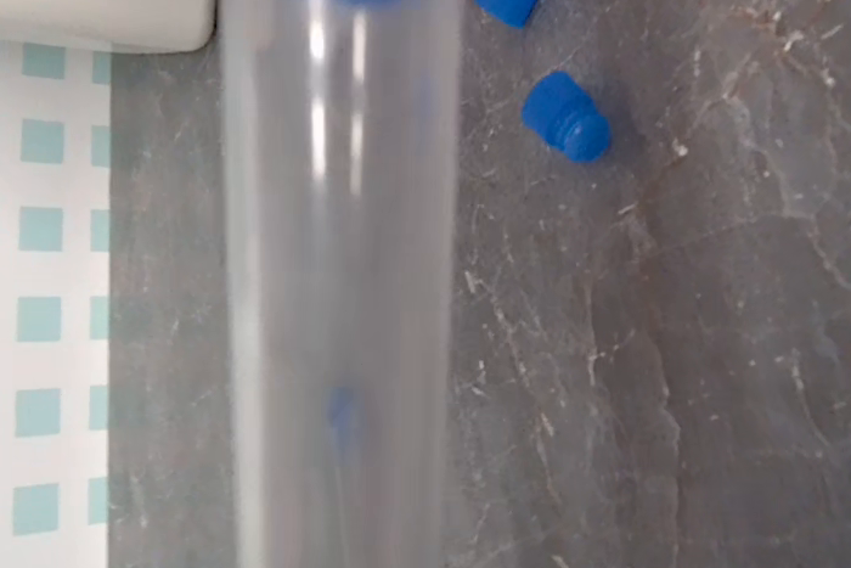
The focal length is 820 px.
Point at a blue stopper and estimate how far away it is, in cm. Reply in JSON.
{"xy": [562, 119], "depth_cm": 20.7}
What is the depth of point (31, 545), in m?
0.56
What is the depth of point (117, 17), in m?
0.39
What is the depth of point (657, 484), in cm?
19.3
